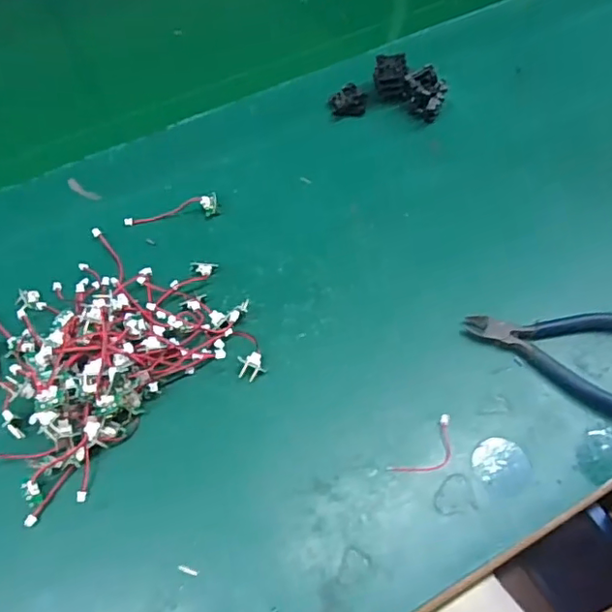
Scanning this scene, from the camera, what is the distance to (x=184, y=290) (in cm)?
33.5

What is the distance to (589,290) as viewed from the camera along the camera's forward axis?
0.340 meters

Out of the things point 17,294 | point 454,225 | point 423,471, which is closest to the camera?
point 423,471

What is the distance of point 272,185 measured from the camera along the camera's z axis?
385mm

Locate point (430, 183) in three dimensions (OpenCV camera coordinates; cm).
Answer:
(8.8, -8.7, 38.7)

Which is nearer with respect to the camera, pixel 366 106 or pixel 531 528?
pixel 531 528

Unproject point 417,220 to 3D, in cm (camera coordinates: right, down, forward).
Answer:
(7.5, -5.8, 36.8)

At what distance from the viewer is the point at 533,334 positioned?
0.316 metres

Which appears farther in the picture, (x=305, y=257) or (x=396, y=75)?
(x=396, y=75)

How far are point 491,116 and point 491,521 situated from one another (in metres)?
0.300

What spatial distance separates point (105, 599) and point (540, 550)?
831 mm

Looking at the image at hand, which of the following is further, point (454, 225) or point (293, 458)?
point (454, 225)

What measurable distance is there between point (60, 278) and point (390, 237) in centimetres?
21.2

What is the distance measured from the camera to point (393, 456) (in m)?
0.287

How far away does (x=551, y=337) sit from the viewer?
0.316 metres

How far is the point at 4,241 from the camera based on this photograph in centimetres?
35.9

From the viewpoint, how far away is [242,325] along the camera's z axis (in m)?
0.326

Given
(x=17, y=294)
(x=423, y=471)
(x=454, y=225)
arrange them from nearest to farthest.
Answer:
(x=423, y=471) → (x=17, y=294) → (x=454, y=225)

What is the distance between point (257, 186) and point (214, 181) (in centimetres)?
3.1

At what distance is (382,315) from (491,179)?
0.144 m

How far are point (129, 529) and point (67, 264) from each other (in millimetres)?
169

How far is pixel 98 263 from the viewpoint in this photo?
34.8 centimetres

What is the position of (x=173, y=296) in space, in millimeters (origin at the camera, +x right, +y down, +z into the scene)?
(-80, -6, 333)
